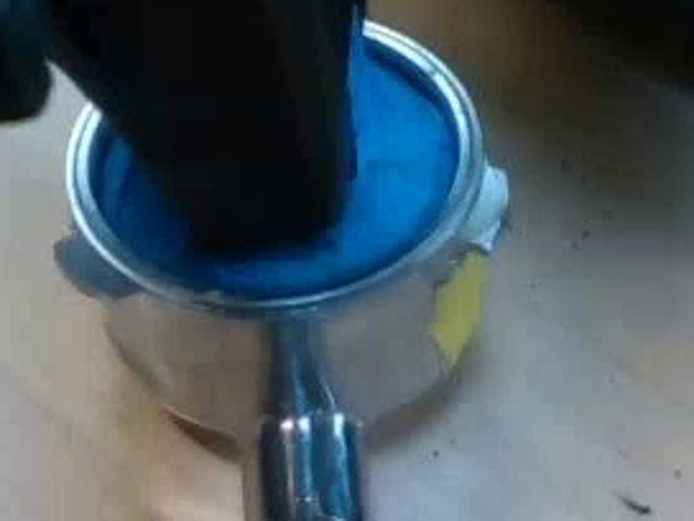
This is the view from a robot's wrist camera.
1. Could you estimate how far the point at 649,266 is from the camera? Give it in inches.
10.4 in.
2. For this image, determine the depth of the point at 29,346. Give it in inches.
9.7 in.
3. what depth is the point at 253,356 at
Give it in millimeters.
213 mm.
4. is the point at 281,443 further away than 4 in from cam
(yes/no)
Yes.
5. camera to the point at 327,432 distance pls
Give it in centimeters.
21.7 cm.
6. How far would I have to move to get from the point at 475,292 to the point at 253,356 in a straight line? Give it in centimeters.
3.6 cm.
